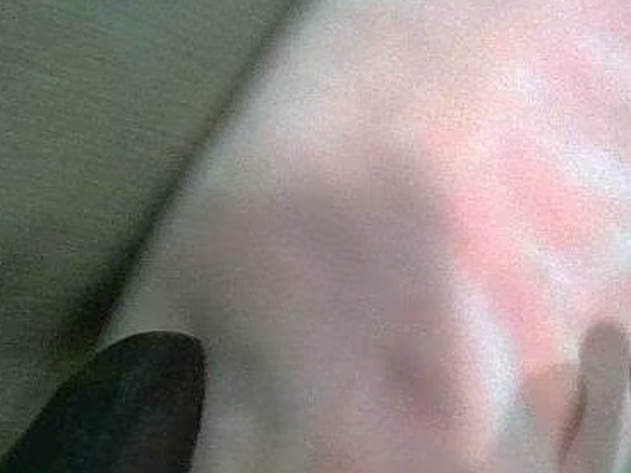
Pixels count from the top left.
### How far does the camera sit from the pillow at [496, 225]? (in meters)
0.118 m

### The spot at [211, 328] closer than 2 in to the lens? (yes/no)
no

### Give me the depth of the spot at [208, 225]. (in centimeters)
11.9 cm

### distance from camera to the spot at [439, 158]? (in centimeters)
12.0 cm

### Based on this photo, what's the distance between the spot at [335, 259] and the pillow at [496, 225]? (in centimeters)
2.9 cm

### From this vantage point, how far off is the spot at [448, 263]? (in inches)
4.4 in

